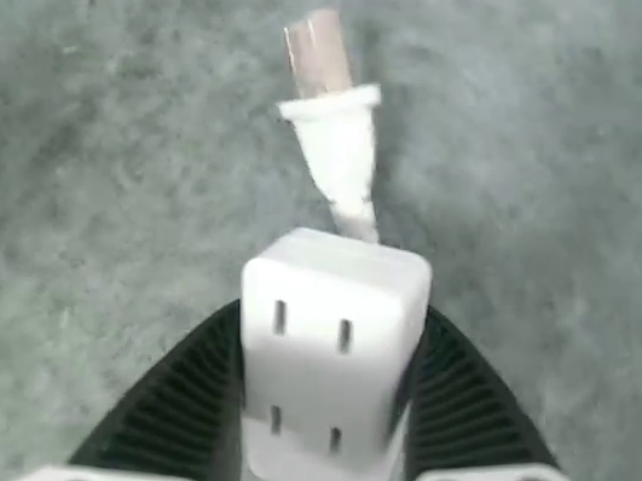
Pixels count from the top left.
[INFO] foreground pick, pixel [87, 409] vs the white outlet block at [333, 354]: the white outlet block at [333, 354]
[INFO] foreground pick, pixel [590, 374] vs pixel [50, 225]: pixel [50, 225]
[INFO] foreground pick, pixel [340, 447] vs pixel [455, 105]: pixel [340, 447]
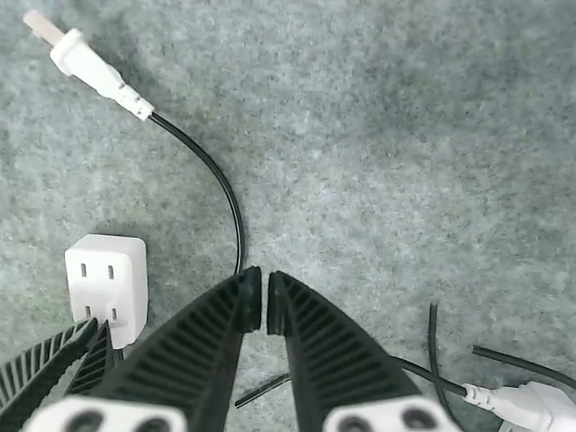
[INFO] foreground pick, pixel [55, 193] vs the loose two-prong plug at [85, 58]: the loose two-prong plug at [85, 58]
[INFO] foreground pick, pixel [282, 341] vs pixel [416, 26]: pixel [416, 26]
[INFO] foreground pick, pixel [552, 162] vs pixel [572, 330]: pixel [552, 162]
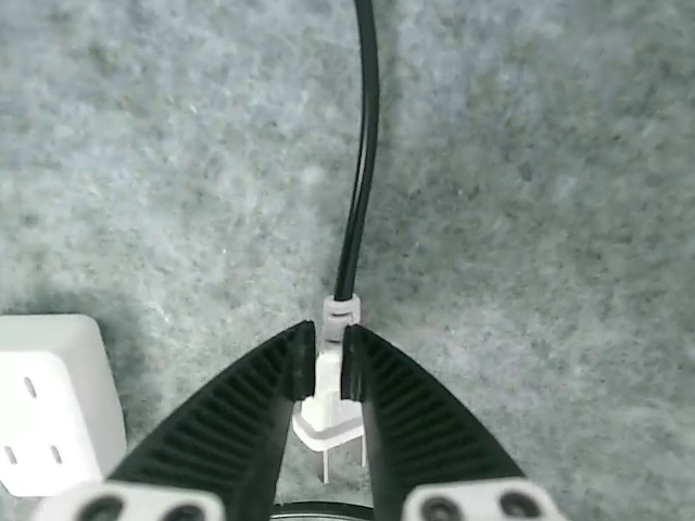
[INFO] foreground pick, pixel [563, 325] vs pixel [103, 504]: pixel [103, 504]
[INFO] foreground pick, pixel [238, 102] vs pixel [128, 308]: pixel [238, 102]
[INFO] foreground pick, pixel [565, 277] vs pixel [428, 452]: pixel [428, 452]
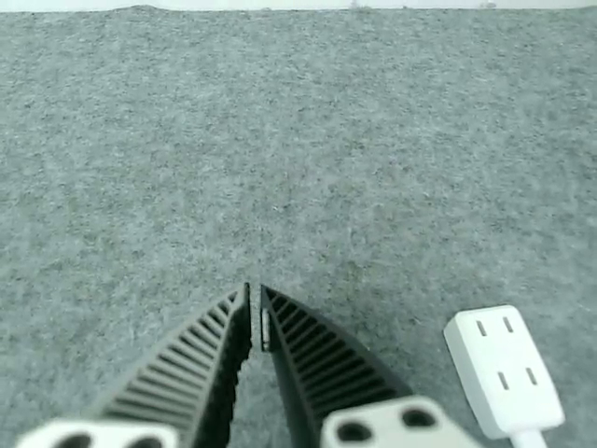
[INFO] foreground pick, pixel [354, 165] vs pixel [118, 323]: pixel [118, 323]
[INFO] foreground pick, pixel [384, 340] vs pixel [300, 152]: pixel [384, 340]
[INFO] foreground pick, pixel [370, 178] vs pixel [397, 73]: pixel [370, 178]
